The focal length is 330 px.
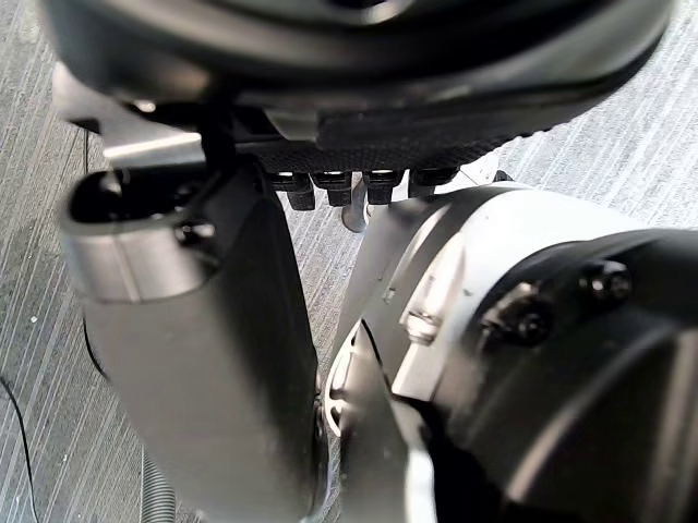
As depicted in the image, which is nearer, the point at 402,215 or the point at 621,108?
the point at 402,215

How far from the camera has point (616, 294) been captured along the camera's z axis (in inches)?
2.34

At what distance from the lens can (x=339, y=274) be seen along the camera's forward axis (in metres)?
0.591

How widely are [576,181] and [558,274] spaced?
59.7 centimetres

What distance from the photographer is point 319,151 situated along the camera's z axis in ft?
0.263

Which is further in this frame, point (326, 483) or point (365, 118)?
point (326, 483)

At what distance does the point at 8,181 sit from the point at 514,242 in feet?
2.751

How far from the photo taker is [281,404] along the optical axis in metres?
0.064

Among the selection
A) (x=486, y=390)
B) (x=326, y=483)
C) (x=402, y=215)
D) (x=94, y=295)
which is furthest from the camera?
(x=402, y=215)

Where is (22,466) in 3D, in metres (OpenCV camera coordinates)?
(-0.699, 0.424, 0.666)

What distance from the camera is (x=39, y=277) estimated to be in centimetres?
60.4

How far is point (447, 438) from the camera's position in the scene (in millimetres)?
71

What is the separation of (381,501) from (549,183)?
1.985 ft

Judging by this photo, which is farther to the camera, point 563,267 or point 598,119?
point 598,119

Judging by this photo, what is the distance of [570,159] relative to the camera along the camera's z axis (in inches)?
21.32

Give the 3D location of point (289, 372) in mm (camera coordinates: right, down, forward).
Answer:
(-13, 21, 66)

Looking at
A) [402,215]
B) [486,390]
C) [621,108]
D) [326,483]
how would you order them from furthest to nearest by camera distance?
1. [621,108]
2. [402,215]
3. [326,483]
4. [486,390]

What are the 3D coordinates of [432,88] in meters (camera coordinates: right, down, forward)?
(0.011, -0.026, 0.048)

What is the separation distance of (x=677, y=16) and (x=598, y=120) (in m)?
0.204

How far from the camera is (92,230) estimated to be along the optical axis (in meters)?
0.043

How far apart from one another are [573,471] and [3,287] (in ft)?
2.928

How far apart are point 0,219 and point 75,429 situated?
0.427 m

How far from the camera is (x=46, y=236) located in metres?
0.591
